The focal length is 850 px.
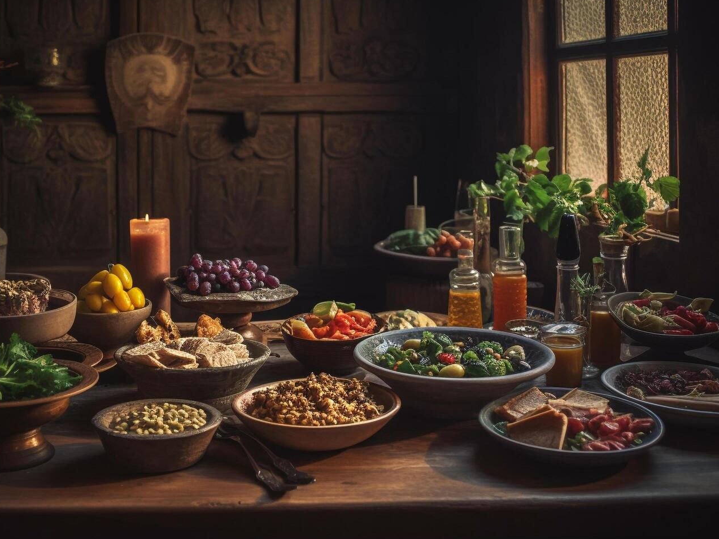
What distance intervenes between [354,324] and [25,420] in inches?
38.9

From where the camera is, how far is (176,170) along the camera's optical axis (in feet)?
17.1

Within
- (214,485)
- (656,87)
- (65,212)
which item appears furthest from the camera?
(65,212)

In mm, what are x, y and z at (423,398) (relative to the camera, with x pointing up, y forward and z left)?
(-303, 2000, -151)

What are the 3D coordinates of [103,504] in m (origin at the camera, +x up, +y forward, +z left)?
(-0.44, 1.56, 0.47)

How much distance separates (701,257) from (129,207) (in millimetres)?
3488

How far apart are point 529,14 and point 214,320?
2.55 meters

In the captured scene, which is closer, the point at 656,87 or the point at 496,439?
the point at 496,439

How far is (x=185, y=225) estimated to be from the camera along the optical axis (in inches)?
207

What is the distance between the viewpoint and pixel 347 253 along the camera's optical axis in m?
5.43

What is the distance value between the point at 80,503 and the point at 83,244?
3.83 metres

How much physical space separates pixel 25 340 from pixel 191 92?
11.0 feet

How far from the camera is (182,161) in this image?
519cm

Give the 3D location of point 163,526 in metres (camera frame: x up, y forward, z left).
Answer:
(-0.48, 1.57, 0.37)

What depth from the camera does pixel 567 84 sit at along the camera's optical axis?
4.05 m

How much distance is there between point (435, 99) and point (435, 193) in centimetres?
59

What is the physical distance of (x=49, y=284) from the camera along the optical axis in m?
2.11

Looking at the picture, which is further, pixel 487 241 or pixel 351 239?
pixel 351 239

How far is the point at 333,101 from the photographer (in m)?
5.25

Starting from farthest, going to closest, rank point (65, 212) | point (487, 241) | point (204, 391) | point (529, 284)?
1. point (65, 212)
2. point (529, 284)
3. point (487, 241)
4. point (204, 391)

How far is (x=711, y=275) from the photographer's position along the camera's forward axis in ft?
9.10

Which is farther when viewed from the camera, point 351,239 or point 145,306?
point 351,239

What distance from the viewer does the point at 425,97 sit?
5.28 m
